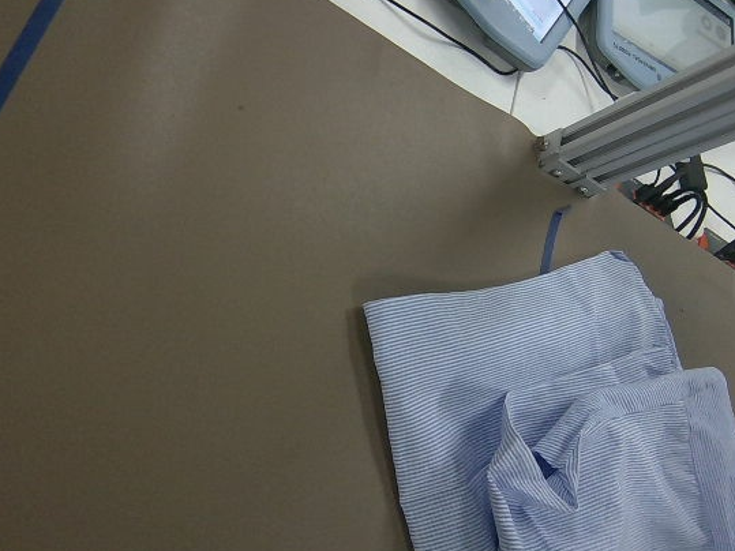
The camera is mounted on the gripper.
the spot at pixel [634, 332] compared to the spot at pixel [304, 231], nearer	The spot at pixel [304, 231].
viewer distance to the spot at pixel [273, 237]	16.1 inches.
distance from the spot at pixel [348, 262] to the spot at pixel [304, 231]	1.5 inches.
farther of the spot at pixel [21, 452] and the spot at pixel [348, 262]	The spot at pixel [348, 262].
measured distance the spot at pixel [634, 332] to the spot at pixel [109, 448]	16.9 inches.
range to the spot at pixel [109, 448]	13.4 inches.
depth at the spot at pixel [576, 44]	30.3 inches.
